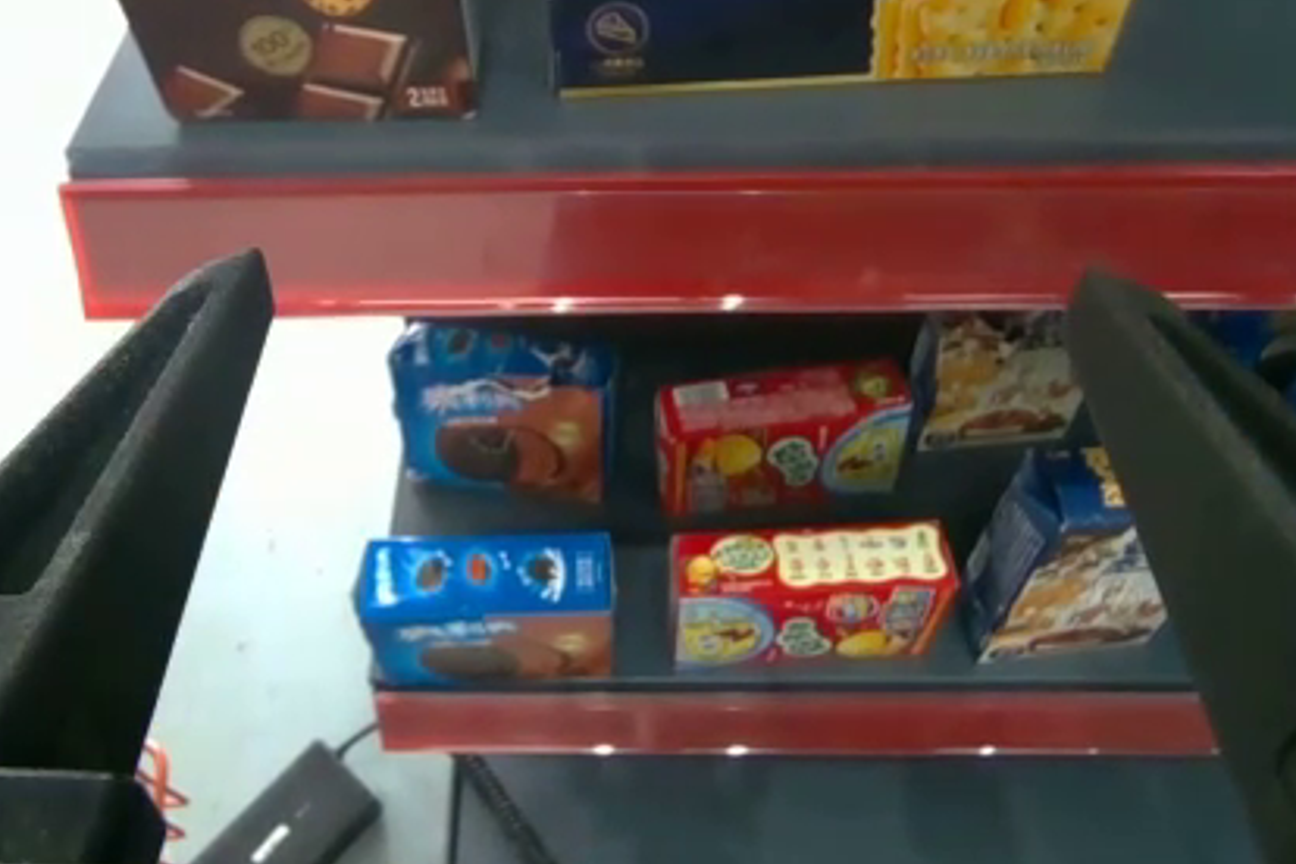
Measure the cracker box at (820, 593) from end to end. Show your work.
Actual size ≈ 14.6 cm
Edges: (674, 602), (955, 586)
Size in the image = sqrt((955 - 674)^2 + (602 - 586)^2) = 281 px
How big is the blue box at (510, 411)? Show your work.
Actual size ≈ 13.0 cm
Edges: (394, 398), (609, 423)
Size in the image = sqrt((609 - 394)^2 + (423 - 398)^2) = 216 px
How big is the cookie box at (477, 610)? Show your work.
Actual size ≈ 13.0 cm
Edges: (359, 614), (612, 607)
Size in the image = sqrt((612 - 359)^2 + (614 - 607)^2) = 253 px
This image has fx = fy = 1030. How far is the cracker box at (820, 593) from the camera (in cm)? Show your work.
Distance = focal length * actual size / size in the image = 1030 * 14.6 / 281 = 53.5 cm
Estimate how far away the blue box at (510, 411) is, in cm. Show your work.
Distance = focal length * actual size / size in the image = 1030 * 13.0 / 216 = 62.0 cm
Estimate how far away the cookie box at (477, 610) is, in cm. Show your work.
Distance = focal length * actual size / size in the image = 1030 * 13.0 / 253 = 52.9 cm
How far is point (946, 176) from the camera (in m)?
0.272
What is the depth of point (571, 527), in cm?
64.1
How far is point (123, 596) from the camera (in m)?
0.091
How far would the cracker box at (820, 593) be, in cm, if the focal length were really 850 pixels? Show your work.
Distance = focal length * actual size / size in the image = 850 * 14.6 / 281 = 44.2 cm
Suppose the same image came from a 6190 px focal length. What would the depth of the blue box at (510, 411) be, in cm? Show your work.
Distance = focal length * actual size / size in the image = 6190 * 13.0 / 216 = 372.5 cm
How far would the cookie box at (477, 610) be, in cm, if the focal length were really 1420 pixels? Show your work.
Distance = focal length * actual size / size in the image = 1420 * 13.0 / 253 = 73.0 cm
